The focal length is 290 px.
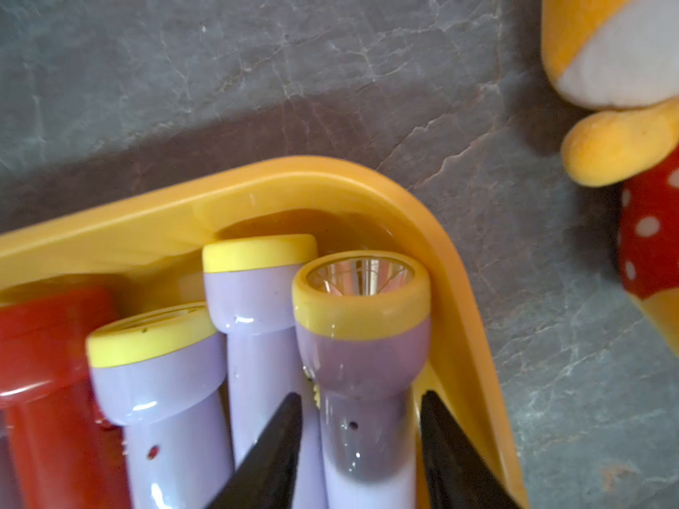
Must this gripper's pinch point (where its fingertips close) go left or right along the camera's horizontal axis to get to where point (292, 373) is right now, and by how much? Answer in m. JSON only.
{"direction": "left", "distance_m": 0.024}

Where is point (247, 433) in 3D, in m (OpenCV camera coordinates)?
(-0.034, 0.063, 0.111)

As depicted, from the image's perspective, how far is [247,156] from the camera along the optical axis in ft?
0.498

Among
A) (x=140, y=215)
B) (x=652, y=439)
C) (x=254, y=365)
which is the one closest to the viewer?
(x=140, y=215)

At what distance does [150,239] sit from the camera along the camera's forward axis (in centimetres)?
10.5

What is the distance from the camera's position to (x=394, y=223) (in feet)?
0.302

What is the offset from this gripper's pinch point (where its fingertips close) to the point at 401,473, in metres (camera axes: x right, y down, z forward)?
(0.015, 0.021, 0.002)

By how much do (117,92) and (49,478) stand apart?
0.162m

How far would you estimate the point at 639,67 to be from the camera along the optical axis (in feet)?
0.317

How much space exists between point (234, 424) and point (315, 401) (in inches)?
1.28

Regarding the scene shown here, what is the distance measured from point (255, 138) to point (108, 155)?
0.076 metres

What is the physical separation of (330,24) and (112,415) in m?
0.189

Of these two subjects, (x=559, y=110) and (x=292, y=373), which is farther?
(x=559, y=110)

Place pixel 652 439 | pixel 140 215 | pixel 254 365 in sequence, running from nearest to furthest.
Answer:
pixel 140 215 → pixel 254 365 → pixel 652 439

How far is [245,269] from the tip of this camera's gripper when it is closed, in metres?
0.060

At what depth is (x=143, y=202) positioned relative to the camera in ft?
0.284

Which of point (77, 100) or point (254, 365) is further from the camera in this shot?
point (77, 100)

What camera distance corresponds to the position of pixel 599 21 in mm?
97

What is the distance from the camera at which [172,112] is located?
0.154m

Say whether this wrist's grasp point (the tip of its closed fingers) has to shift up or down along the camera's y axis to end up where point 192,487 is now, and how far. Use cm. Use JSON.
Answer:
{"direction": "down", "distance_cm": 3.0}

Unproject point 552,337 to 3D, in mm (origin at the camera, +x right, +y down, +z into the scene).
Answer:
(112, 41, 142)

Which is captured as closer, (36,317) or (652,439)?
(36,317)

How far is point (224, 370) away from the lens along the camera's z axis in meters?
0.122

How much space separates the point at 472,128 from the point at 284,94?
10.1cm

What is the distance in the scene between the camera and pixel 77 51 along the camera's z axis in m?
0.157

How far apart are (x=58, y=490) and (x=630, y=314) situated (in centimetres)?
26.4

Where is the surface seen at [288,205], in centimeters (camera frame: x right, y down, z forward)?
(-1.8, -1.7, 10.3)
